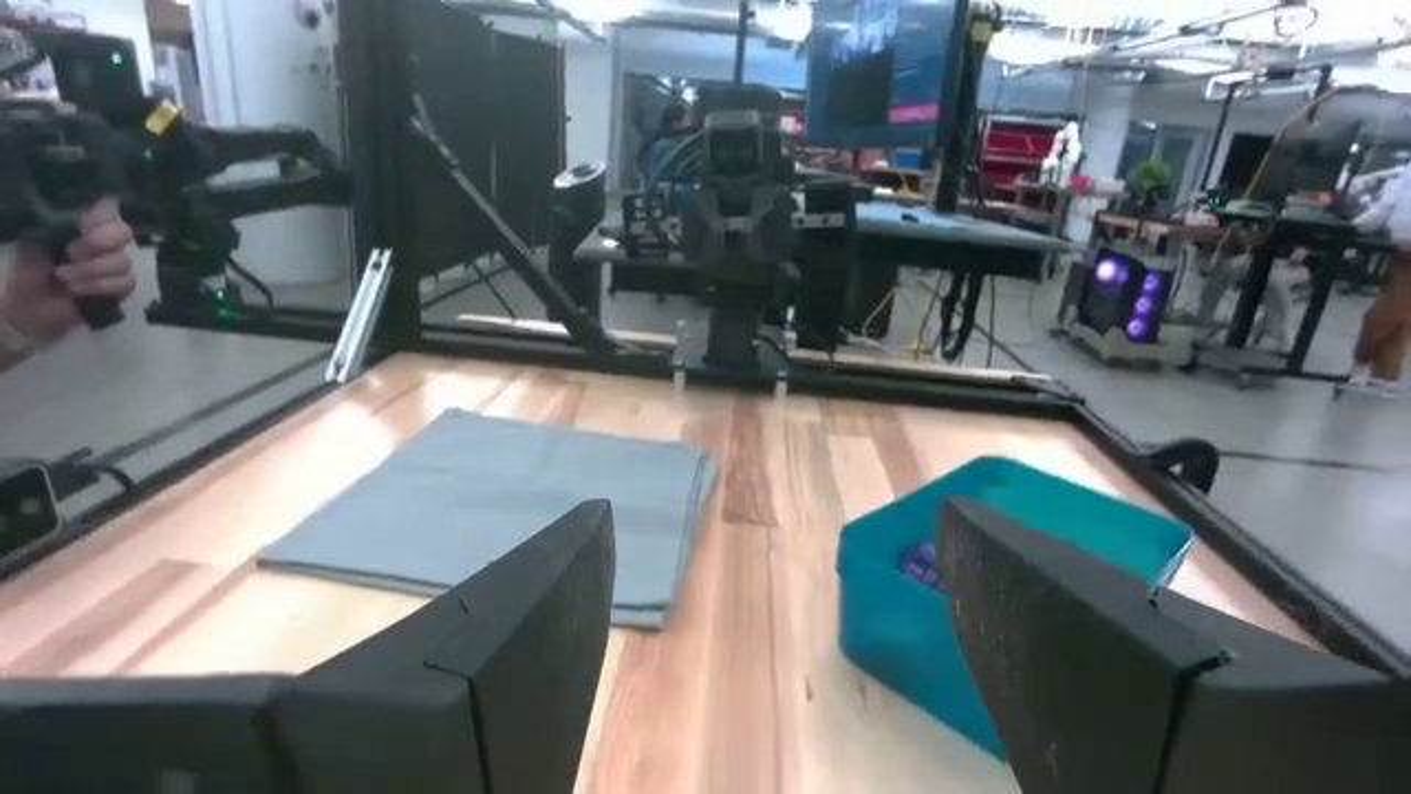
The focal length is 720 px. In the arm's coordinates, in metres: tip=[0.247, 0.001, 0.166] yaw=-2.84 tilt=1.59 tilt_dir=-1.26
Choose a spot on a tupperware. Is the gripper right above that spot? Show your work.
Tupperware: at (900, 629)
Going straight down, the gripper lands: below the picture
Gap right in the picture ≈ 0.102 m
Gap up in the picture ≈ 0.185 m
Picture right, in the arm's axes = (cos(yaw), sin(yaw)) = (cos(-2.84), sin(-2.84)) = (-0.955, -0.297)
Picture up, in the arm's axes = (-sin(yaw), cos(yaw)) = (0.297, -0.955)
Move = gap right × picture right + gap up × picture up = 0.102 × (-0.955, -0.297) + 0.185 × (0.297, -0.955) = (-0.042, -0.207) m
New position = tip + move = (0.247, 0.001) + (-0.042, -0.207) = (0.205, -0.206) m
Distance to move = √((-0.042)² + (-0.207)²) = 0.211 m
Lined up (within 0.02 m)? 0.211 ≥ 0.02, so no
